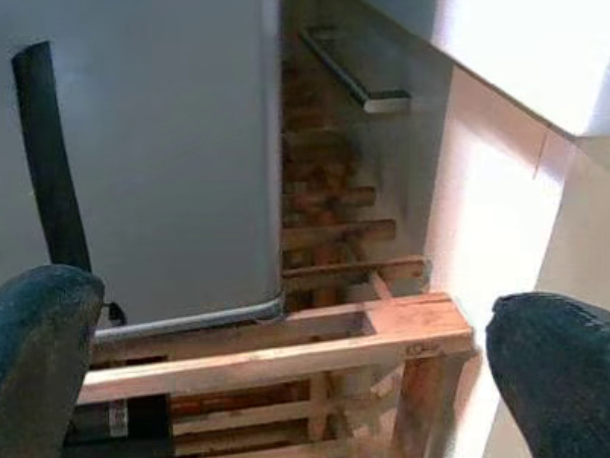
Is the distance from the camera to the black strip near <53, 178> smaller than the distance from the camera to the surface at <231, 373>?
yes

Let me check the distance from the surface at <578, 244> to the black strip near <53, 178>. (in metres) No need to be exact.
about 0.21 m

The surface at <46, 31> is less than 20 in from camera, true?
yes

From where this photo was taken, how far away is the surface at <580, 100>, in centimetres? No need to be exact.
about 21 cm

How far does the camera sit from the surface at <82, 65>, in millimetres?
about 222 mm

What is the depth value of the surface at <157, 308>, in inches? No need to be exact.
about 11 in

